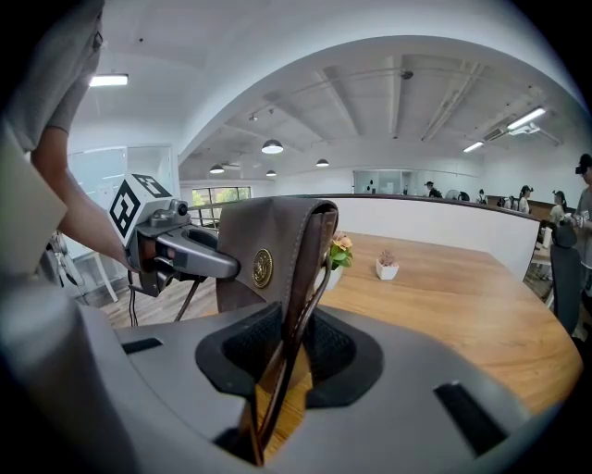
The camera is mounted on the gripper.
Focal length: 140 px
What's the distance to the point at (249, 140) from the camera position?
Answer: about 4.01 metres
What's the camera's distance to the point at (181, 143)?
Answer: about 2.04 metres
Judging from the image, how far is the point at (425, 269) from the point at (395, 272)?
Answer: about 0.17 metres
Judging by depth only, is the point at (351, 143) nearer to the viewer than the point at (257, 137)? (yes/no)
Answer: no
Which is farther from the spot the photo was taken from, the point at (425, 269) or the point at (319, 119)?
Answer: the point at (319, 119)
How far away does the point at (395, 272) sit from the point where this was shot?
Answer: about 0.35 metres
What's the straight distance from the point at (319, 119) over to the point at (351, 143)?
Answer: about 1.84 metres
